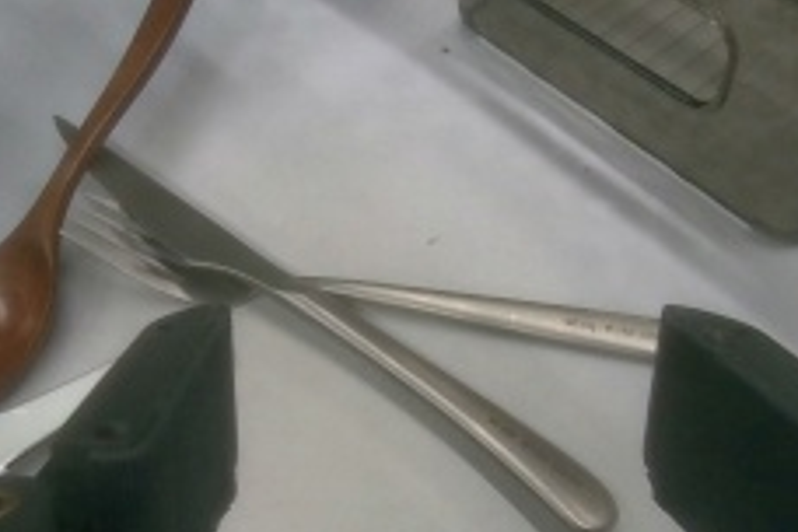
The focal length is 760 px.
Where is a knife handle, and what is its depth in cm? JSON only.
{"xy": [551, 474], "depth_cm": 18.9}
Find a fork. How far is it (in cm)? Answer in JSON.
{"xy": [607, 330], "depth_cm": 21.1}
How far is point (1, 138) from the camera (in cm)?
30.0
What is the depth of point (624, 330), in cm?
21.0
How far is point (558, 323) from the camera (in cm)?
21.3
